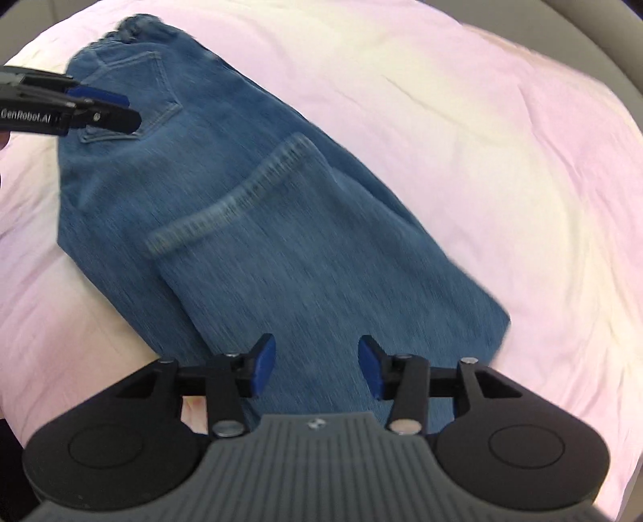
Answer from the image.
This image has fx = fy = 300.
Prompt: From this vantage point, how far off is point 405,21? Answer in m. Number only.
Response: 0.435

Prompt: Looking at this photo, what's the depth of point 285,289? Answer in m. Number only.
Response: 0.219

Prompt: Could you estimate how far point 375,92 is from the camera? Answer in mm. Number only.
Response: 331

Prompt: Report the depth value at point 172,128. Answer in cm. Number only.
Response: 25.8

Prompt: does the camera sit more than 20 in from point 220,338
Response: No

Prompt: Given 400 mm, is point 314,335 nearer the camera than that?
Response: Yes

